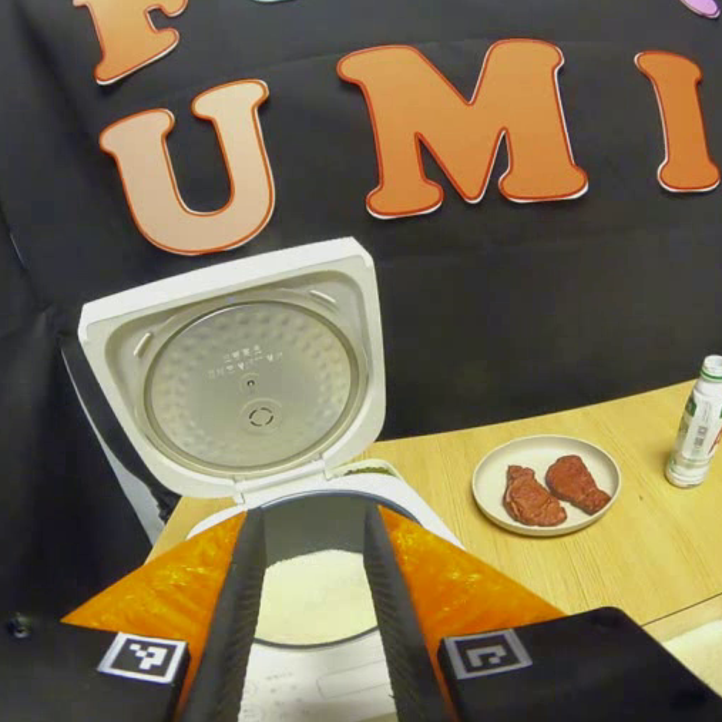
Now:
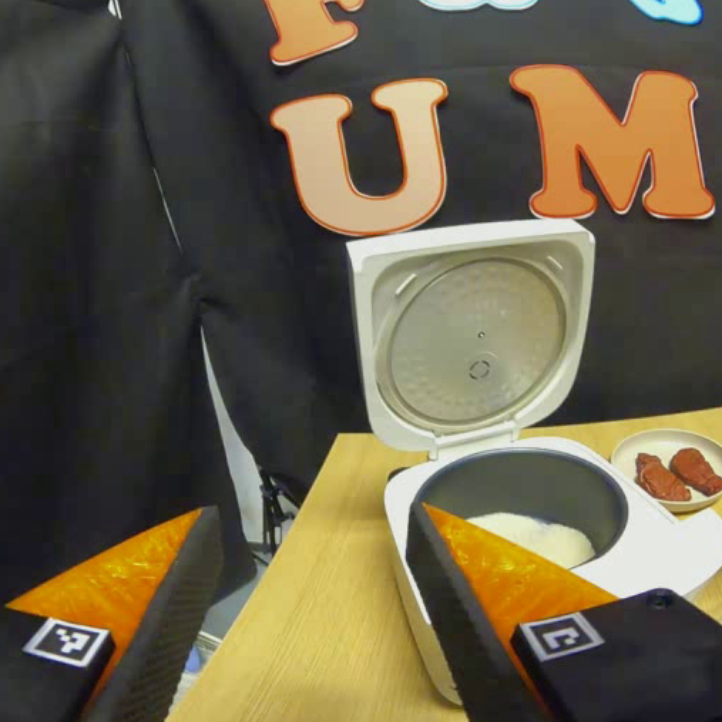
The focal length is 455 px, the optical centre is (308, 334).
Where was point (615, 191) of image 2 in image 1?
[465, 179]
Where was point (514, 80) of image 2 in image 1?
[342, 69]
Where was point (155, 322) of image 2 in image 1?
[14, 361]
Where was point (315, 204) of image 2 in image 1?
[149, 226]
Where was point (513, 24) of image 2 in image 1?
[346, 7]
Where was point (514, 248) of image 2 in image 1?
[268, 288]
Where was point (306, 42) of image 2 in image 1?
[129, 56]
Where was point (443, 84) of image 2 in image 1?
[264, 84]
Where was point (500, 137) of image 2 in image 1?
[331, 134]
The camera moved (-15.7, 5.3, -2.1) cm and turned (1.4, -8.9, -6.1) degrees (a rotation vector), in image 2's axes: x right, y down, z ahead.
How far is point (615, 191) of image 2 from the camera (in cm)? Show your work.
Match in image 1: (465, 179)
Lens distortion: too large to triangulate
Depth by eye ~ 57.4 cm
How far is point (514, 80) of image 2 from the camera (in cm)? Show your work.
Match in image 1: (342, 69)
Lens distortion: too large to triangulate
Depth by eye ~ 58.6 cm
